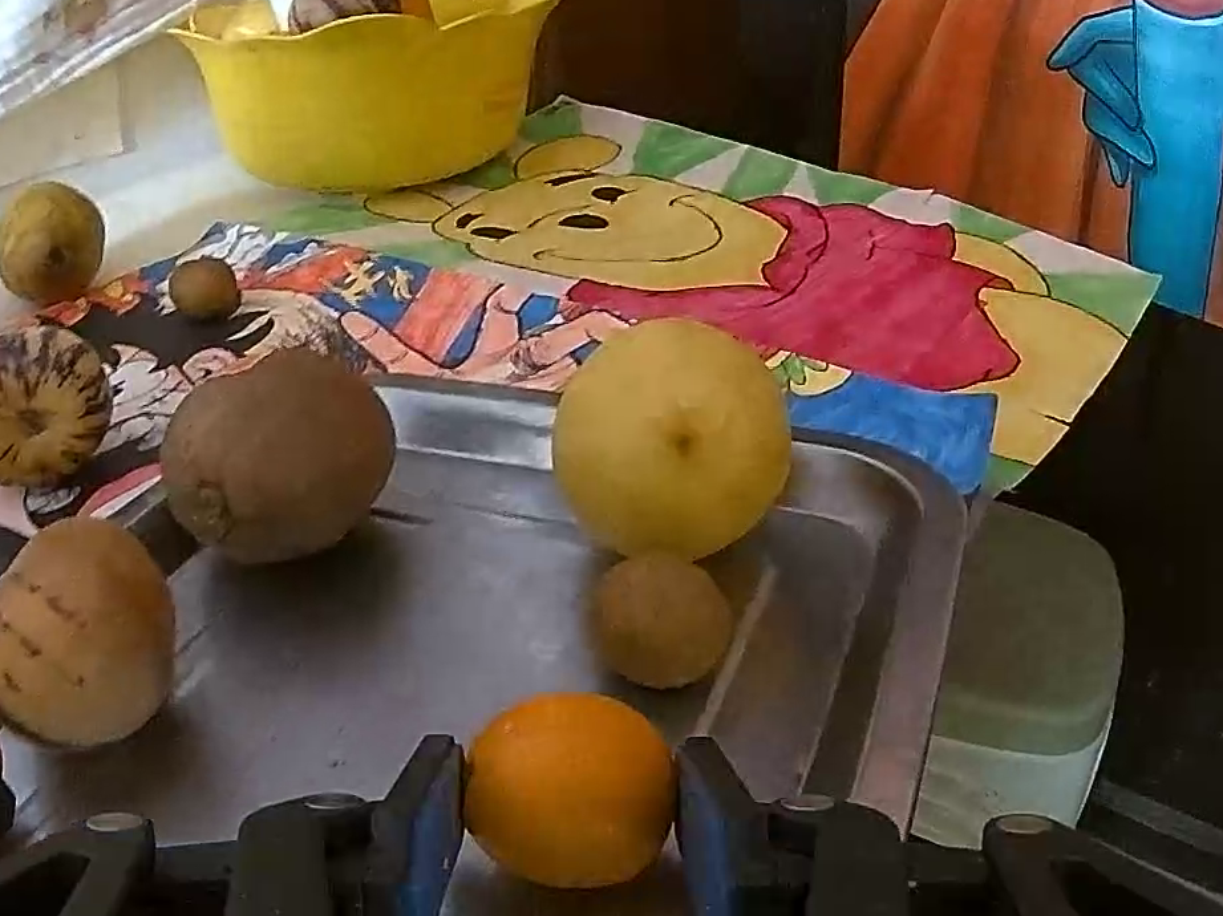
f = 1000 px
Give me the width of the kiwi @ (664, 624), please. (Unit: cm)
2.8 cm
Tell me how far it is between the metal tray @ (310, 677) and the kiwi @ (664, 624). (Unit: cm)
7.7 cm
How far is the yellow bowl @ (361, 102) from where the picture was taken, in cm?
42.9 cm
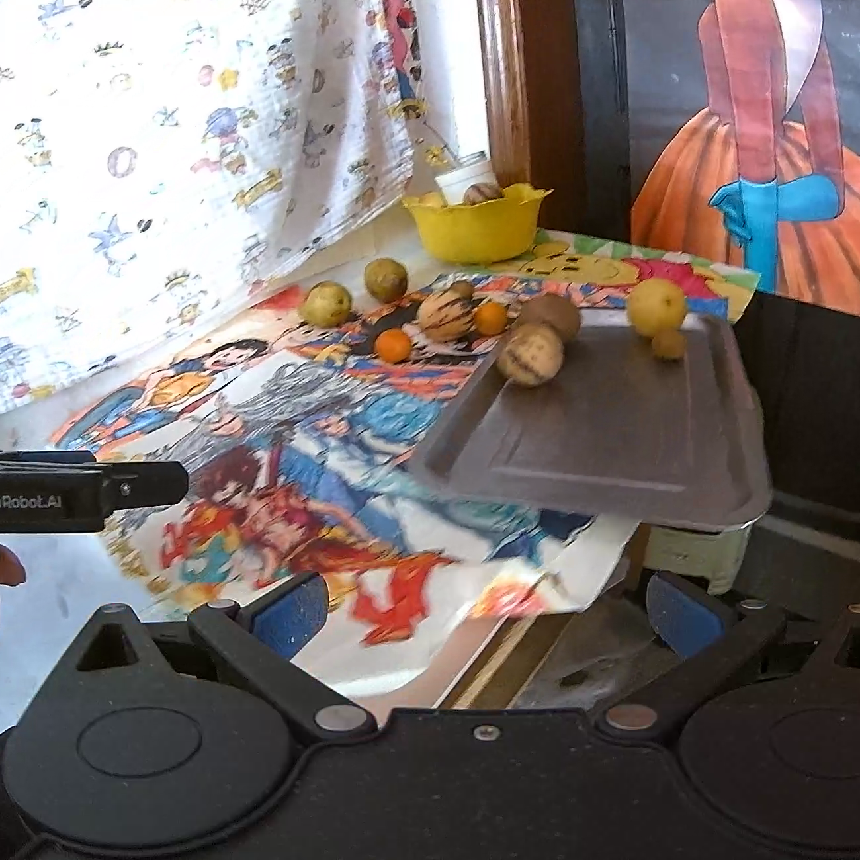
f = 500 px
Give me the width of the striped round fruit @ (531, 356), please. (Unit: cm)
4.3 cm
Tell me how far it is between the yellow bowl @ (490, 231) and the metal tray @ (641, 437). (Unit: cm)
42.8 cm
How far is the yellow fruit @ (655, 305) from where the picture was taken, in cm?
38.8 cm
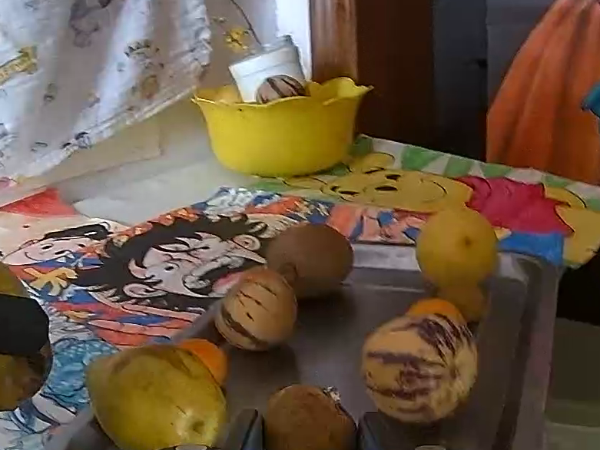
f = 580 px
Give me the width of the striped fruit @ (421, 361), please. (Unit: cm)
5.1 cm
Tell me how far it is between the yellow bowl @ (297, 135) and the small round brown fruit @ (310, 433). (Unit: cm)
51.4 cm
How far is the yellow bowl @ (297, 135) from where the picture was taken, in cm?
60.6 cm
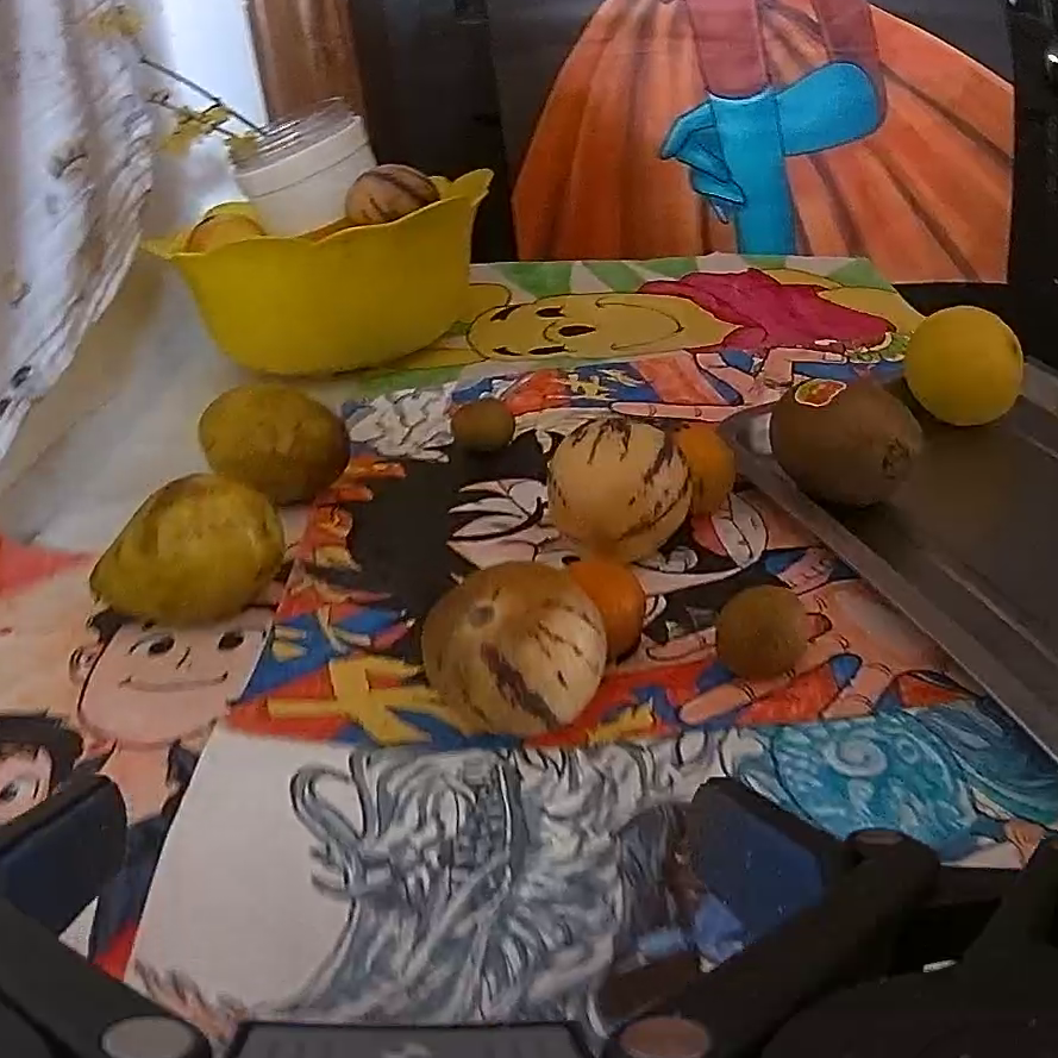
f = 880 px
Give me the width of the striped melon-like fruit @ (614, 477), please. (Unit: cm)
5.0 cm
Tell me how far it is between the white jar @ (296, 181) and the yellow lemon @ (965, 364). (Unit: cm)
35.9 cm
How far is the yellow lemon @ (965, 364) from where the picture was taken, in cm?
32.4 cm
